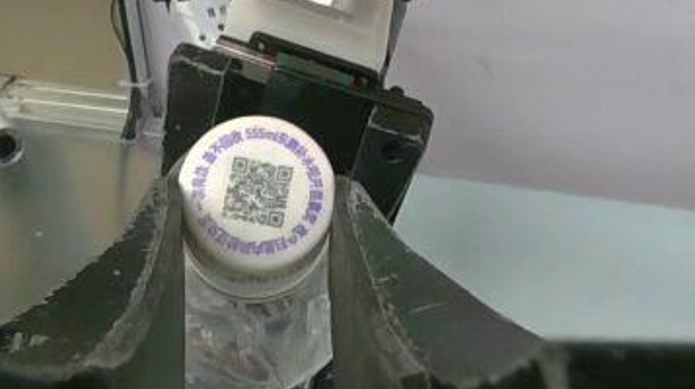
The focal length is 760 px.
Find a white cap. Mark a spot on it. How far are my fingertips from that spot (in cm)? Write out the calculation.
Where the fingertips would meet: pixel (265, 192), depth ≈ 14.9 cm
White cap: pixel (256, 177), depth ≈ 13.7 cm
Ahead = object depth - fingertip depth = 13.7 - 14.9 = -1.2 cm
Right of the fingertips ≈ -0.2 cm
Down from the fingertips ≈ -0.4 cm
Straight-line distance = √(ahead² + right² + down²) = √((-1.2)² + (-0.2)² + (-0.4)²) = 1.3 cm
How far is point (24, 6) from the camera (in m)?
1.057
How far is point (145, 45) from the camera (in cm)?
93.6
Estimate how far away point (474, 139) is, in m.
0.898
